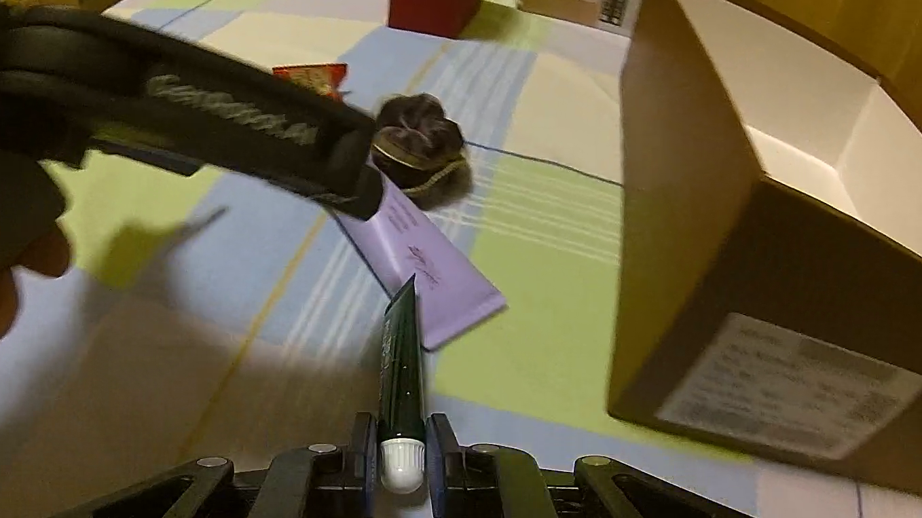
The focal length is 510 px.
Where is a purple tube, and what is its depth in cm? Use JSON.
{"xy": [400, 244], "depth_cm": 22.2}
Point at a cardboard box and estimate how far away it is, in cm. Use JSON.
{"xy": [781, 305], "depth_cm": 11.7}
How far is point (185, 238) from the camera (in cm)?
23.6
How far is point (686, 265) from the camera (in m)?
0.141
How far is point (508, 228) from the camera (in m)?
0.253
